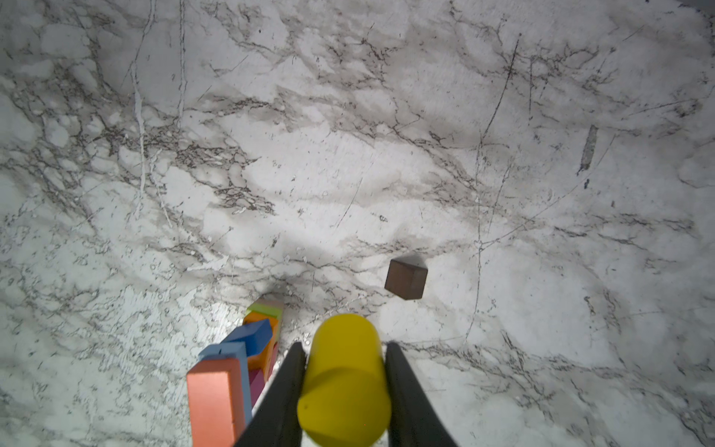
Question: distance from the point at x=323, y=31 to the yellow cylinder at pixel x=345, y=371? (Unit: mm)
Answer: ~284 mm

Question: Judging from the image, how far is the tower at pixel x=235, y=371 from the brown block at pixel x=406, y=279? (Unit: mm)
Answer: ~154 mm

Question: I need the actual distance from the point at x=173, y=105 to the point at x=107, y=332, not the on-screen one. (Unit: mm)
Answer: ~245 mm

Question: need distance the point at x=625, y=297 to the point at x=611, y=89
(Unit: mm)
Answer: ~187 mm

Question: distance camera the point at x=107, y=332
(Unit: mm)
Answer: ~276 mm

